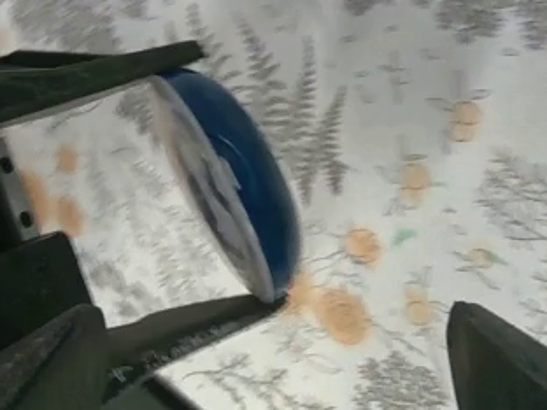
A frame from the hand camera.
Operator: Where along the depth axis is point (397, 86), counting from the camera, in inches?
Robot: 12.2 in
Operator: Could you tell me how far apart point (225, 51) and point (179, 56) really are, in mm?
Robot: 148 mm
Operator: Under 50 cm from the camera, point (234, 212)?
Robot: yes
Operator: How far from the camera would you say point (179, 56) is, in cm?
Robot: 22.3 cm
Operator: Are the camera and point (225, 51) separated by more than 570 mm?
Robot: no
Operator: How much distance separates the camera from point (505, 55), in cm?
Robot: 27.7 cm
